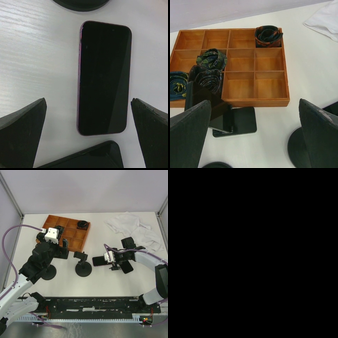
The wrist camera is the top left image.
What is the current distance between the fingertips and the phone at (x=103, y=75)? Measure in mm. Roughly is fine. 60
